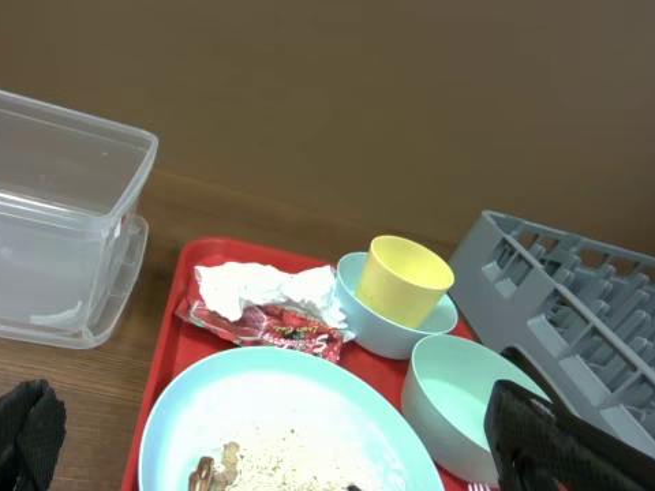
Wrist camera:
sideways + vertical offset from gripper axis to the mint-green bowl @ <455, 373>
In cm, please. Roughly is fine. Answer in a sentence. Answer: The gripper should go 15 cm to the right and 19 cm down.
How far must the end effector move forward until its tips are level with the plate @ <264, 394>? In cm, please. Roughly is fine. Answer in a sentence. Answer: The fingertips would come level with the plate @ <264, 394> after a forward move of 16 cm.
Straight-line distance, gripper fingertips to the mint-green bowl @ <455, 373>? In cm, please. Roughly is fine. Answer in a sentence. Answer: Measured from the fingertips, the mint-green bowl @ <455, 373> is 33 cm away.
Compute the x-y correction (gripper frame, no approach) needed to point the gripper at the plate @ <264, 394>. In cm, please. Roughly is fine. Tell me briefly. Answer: Shift 1 cm to the left and 16 cm down.
